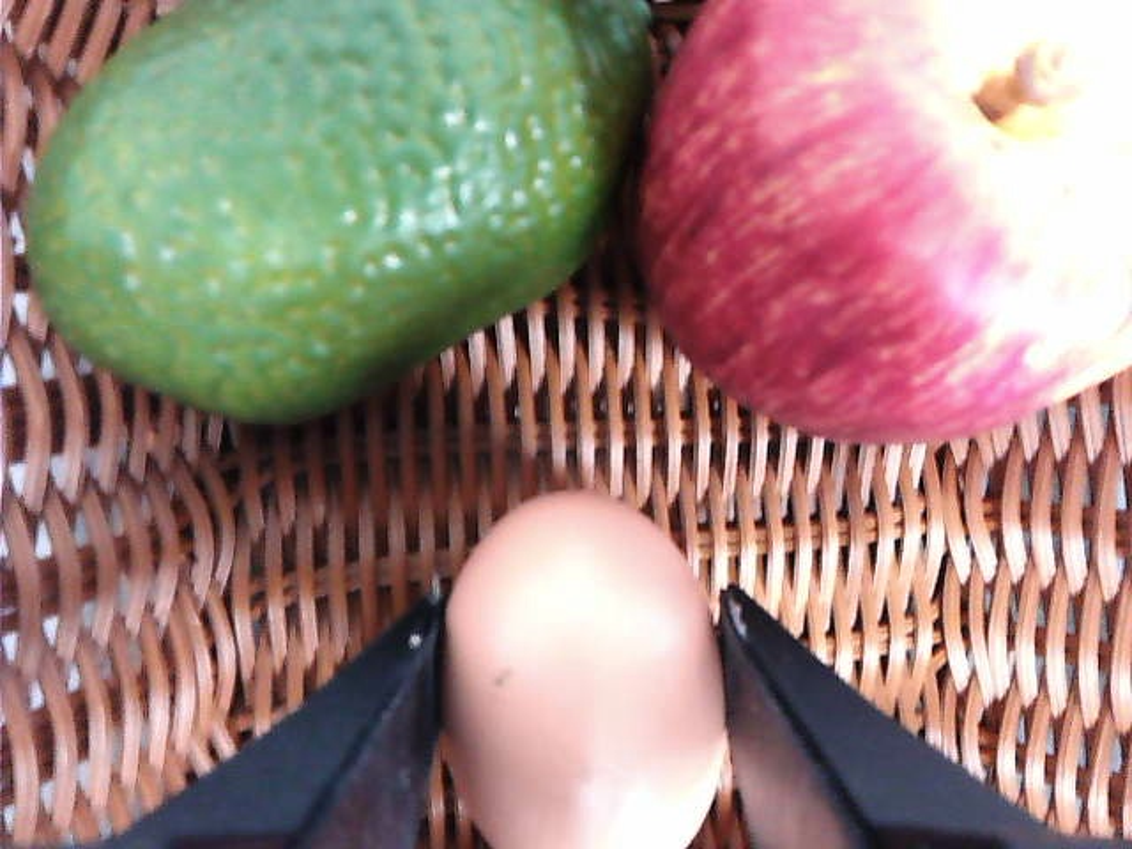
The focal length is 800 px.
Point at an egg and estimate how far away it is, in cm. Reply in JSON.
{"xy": [588, 738], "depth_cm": 9.6}
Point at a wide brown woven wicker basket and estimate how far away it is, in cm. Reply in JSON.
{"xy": [198, 565], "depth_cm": 13.2}
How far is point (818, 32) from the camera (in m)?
0.077
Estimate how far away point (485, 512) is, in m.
0.142
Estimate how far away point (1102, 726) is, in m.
0.128
